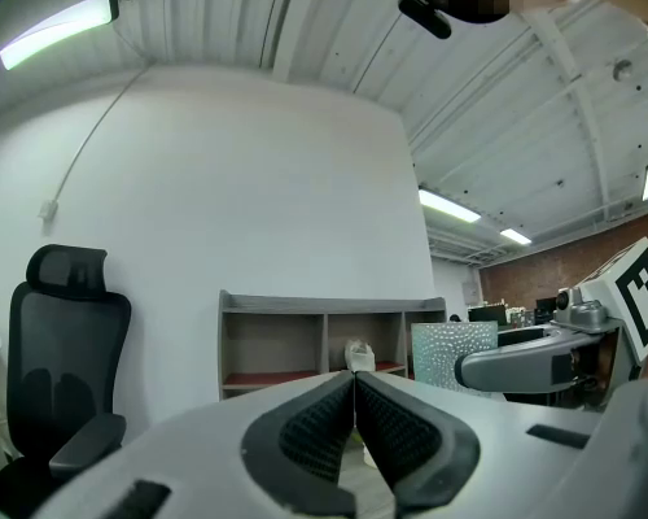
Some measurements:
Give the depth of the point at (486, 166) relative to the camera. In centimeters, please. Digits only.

174.9

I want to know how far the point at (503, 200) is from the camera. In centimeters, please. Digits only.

222.2

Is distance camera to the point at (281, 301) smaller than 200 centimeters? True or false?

true

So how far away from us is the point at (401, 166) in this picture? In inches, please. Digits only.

44.7

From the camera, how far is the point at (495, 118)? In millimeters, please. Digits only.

1191

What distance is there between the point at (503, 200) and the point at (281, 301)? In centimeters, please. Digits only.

343.3

